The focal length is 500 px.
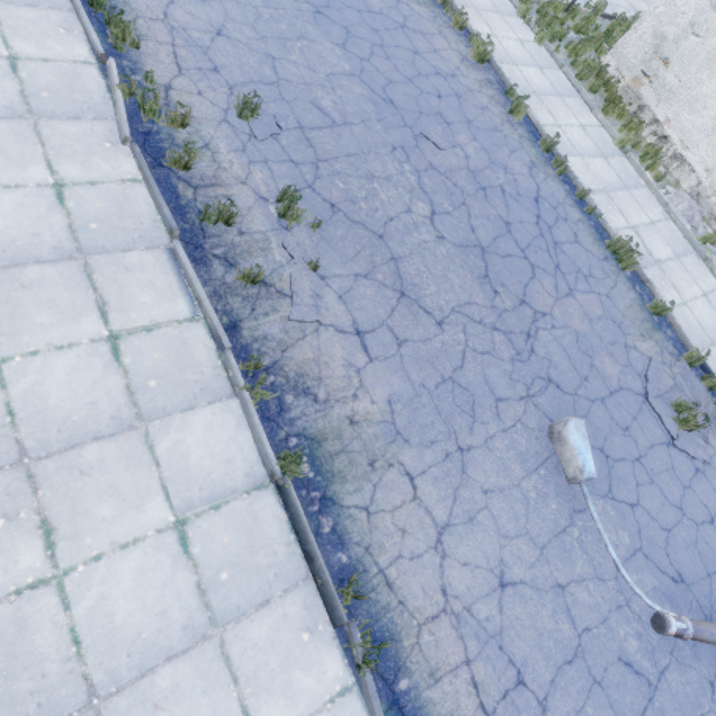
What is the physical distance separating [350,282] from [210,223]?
6.49 feet

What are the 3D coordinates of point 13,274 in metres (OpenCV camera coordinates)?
(-3.47, -0.84, 4.89)

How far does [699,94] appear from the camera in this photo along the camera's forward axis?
506 inches

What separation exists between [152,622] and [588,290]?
8.68 m

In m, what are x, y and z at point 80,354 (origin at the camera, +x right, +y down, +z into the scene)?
(-2.75, -0.04, 4.87)

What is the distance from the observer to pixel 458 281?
7902 millimetres

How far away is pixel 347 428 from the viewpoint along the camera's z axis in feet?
19.3

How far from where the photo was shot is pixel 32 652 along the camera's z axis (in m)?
3.80

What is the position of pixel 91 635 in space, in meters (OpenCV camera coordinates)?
(-2.15, 2.22, 4.01)

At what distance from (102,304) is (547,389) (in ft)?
20.4

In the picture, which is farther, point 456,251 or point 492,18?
point 492,18

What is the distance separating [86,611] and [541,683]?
15.5ft

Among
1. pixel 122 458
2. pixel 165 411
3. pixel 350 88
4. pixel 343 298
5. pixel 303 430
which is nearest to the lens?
pixel 122 458

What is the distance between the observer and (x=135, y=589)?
428cm

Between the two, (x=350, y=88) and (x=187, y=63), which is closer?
(x=187, y=63)

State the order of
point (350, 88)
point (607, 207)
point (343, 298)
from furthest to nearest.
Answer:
point (607, 207) > point (350, 88) > point (343, 298)

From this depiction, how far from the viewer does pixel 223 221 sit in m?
6.30

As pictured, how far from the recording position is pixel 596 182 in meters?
11.5

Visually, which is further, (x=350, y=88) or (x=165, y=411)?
(x=350, y=88)

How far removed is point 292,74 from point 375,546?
748 centimetres

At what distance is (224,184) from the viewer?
6.62 meters

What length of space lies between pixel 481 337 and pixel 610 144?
28.2ft

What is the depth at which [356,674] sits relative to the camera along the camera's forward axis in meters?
4.80
